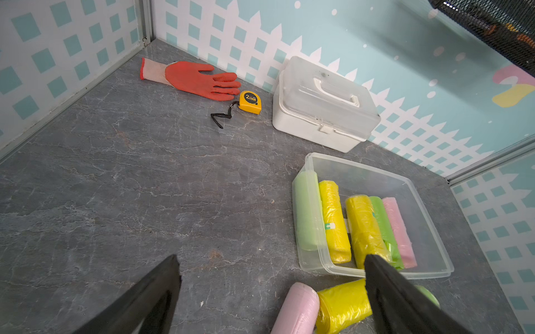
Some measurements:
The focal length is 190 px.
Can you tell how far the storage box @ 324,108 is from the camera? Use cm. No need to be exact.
That's 44 cm.
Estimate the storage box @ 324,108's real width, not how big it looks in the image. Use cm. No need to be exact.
I'd estimate 18 cm.
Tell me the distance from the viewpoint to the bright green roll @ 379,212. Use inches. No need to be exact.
Approximately 16 in.
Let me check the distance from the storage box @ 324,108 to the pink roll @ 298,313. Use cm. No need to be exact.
Somewhere around 37 cm.
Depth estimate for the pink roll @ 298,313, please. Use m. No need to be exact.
Approximately 0.25 m.
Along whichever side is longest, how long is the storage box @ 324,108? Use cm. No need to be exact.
It comes to about 27 cm.
